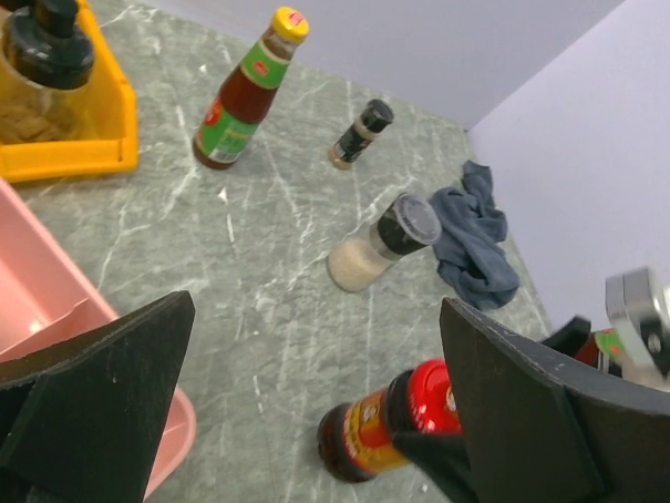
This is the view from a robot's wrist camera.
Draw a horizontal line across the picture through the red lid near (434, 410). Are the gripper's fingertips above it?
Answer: yes
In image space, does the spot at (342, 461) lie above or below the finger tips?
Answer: below
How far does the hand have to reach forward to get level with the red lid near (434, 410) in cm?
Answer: 2.0 cm
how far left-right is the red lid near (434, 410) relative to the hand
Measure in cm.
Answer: 7.2 cm to the right
